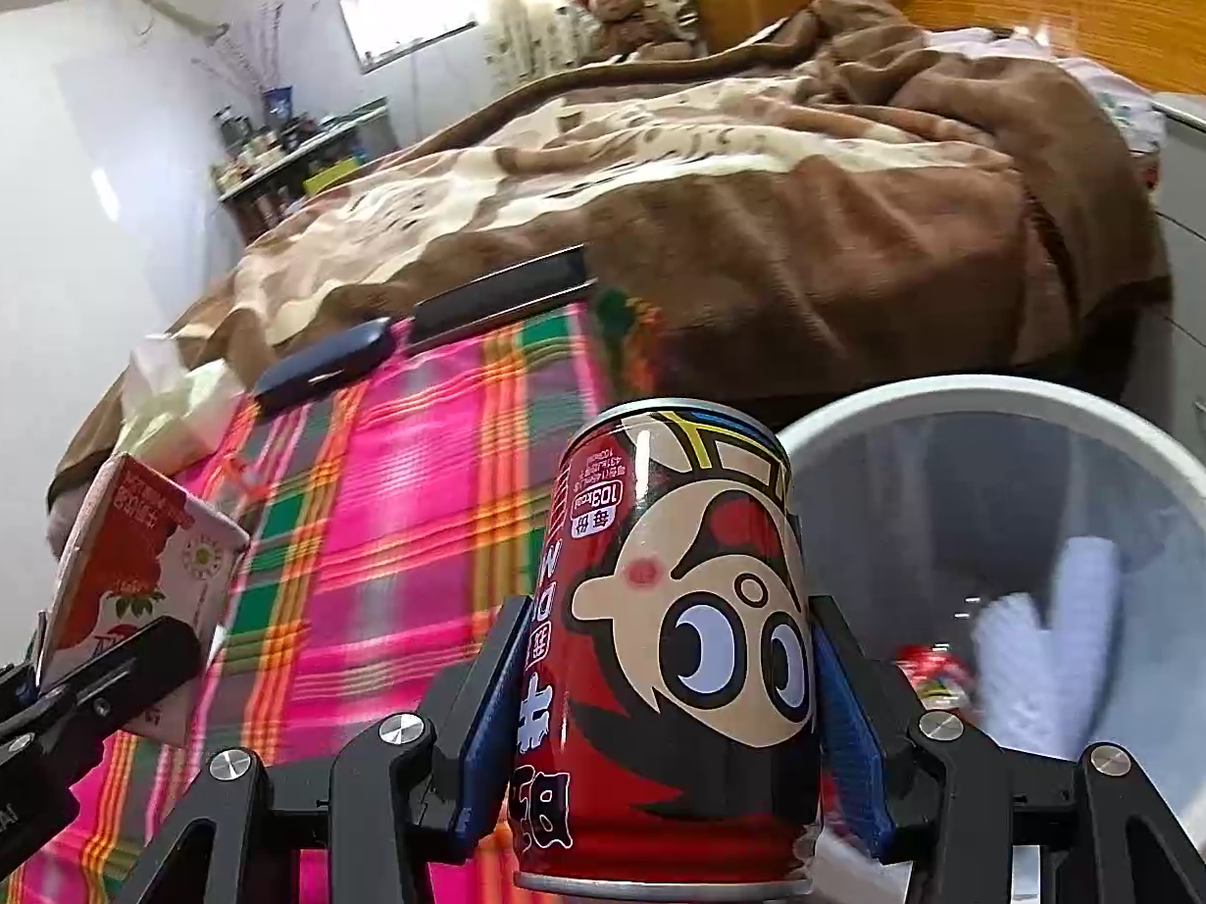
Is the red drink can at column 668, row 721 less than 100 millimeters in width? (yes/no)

yes

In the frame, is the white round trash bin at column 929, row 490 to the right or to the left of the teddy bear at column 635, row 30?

right

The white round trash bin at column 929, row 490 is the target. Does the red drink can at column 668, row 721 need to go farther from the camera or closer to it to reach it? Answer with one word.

farther

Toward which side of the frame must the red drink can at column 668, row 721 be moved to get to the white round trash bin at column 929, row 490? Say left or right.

right

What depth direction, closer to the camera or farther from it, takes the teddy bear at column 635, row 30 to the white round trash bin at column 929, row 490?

closer

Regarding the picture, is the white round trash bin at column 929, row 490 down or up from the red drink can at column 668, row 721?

up

